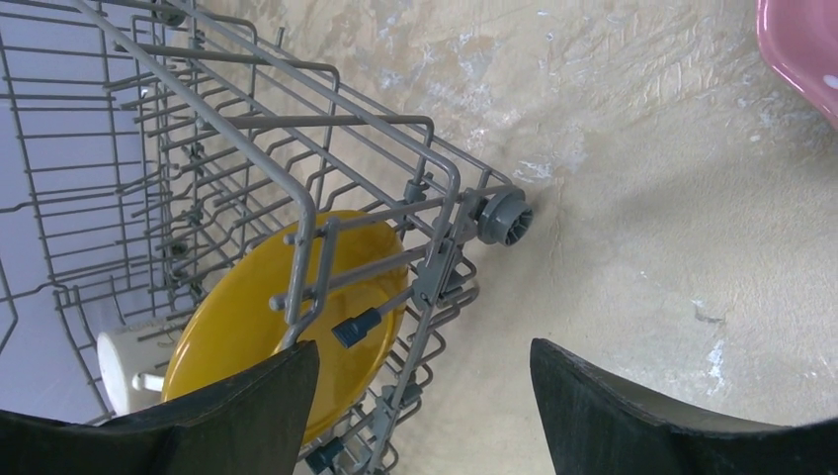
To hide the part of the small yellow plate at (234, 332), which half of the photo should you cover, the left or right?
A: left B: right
A
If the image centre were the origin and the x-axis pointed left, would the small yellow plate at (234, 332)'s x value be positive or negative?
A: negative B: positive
B
